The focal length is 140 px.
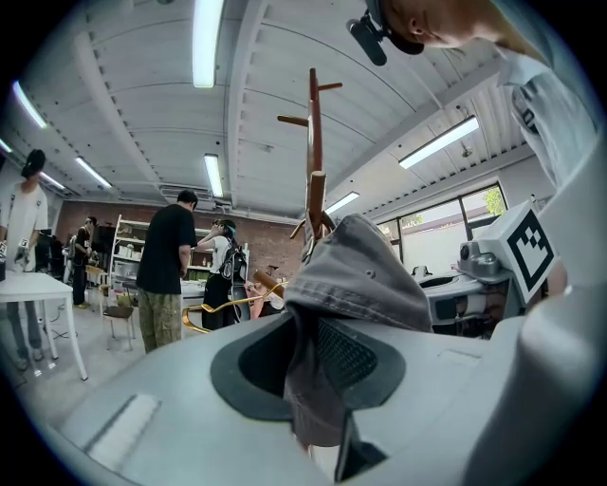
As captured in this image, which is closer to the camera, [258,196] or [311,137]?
[311,137]

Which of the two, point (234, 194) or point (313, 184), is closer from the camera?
point (313, 184)

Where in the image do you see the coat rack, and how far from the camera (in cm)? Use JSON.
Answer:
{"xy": [314, 142], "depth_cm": 24.9}

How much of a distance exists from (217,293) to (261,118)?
2101 mm

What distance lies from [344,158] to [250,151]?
4.977 feet

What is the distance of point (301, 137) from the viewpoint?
174.5 cm

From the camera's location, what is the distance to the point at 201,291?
4.954ft

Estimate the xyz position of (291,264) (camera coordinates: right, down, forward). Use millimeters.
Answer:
(-367, 628, 4136)

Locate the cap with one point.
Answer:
[365, 276]

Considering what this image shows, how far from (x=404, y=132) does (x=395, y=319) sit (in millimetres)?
2256

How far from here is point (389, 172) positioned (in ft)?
7.452

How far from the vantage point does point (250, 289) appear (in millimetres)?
2542

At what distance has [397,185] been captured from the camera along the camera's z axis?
8.635 ft

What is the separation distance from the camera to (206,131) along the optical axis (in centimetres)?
148.2

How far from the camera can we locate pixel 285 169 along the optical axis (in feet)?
7.937

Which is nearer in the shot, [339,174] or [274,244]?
[339,174]

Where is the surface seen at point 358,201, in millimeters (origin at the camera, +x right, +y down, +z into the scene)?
(1366, -1048, 3445)

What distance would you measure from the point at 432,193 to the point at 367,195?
4.796ft

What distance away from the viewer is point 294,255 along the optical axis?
4.206 metres
